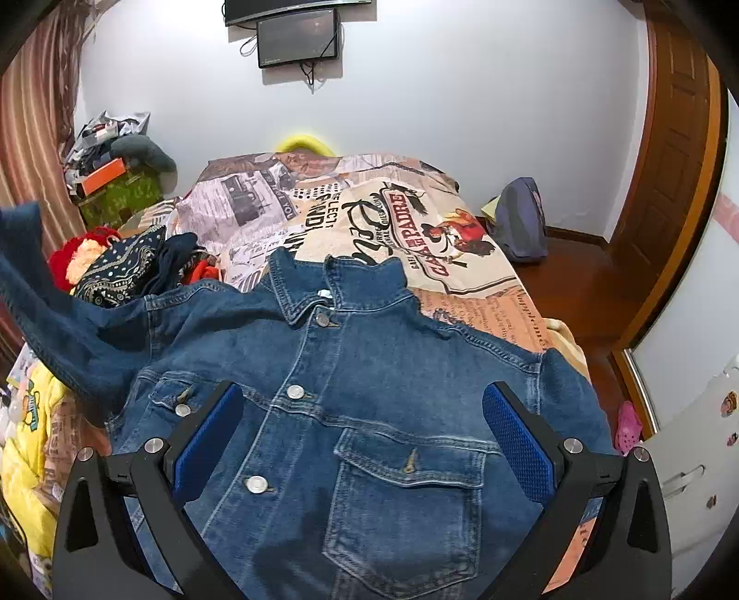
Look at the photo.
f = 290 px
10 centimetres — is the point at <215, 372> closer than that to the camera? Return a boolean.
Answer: False
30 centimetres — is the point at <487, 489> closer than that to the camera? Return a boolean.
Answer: True
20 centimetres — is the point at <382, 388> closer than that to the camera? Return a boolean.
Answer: False
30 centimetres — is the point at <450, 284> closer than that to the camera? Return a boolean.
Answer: False
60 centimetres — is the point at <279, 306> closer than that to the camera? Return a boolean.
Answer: True
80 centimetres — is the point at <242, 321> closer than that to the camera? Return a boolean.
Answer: True
